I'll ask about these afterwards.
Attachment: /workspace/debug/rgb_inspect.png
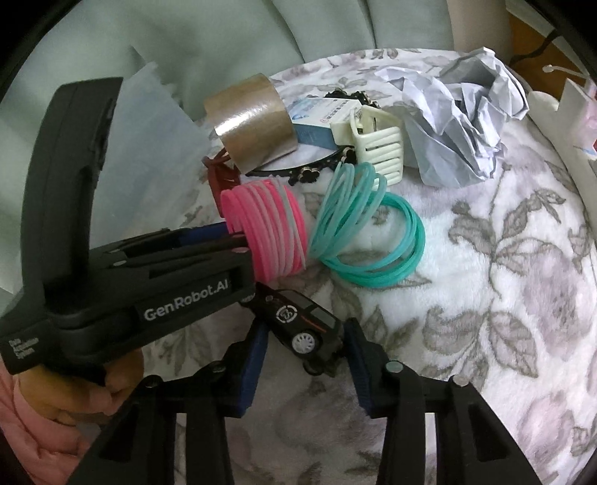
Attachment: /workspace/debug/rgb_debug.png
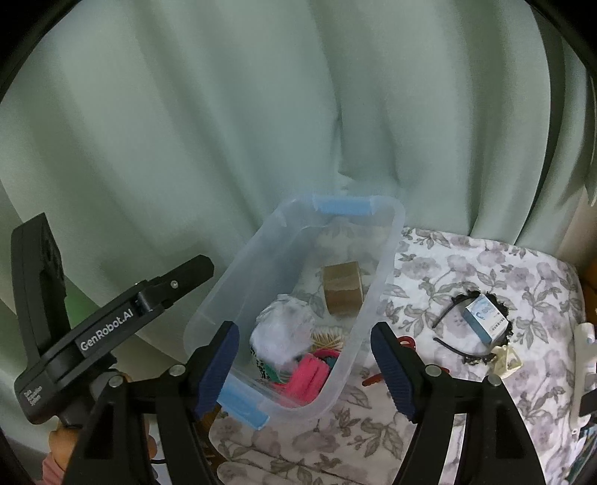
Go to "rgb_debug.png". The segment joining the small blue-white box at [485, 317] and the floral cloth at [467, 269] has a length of 0.12 m.
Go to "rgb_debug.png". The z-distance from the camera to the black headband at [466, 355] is 0.25 m.
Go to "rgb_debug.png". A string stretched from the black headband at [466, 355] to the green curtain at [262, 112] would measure 0.49 m.
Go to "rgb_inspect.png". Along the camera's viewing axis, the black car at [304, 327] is 0.10 m out.
